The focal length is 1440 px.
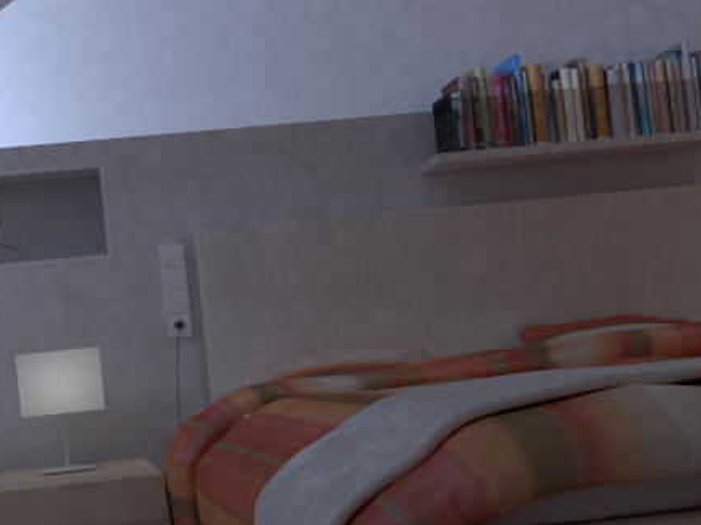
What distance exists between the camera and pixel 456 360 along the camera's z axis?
361cm

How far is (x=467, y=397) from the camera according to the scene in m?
1.79

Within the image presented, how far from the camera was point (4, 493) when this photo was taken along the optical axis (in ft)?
11.0

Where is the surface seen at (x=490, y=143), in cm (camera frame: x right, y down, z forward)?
(42, -36, 448)

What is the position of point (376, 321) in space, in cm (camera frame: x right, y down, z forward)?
(8, 18, 444)

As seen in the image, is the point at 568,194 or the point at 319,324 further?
the point at 568,194

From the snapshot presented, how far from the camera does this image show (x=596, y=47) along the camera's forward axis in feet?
15.6

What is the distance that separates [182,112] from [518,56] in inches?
40.7

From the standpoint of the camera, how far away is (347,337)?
174 inches

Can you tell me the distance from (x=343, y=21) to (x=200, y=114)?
0.54 m

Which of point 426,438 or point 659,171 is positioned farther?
point 659,171

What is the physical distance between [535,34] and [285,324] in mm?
1247

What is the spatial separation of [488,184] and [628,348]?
126cm

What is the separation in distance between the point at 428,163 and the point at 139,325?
1.02 meters

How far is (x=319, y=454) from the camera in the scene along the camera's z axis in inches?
78.0

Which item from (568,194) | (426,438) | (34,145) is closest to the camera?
(426,438)

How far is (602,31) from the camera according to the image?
15.7 feet

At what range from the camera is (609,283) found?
4.60 metres

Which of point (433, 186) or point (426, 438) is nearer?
point (426, 438)

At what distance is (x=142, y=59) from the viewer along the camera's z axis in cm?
446

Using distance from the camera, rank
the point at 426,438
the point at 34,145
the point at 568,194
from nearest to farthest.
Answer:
the point at 426,438 → the point at 34,145 → the point at 568,194

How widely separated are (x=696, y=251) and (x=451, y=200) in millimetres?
775

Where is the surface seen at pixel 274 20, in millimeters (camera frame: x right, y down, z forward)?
(-242, -759, 4560)
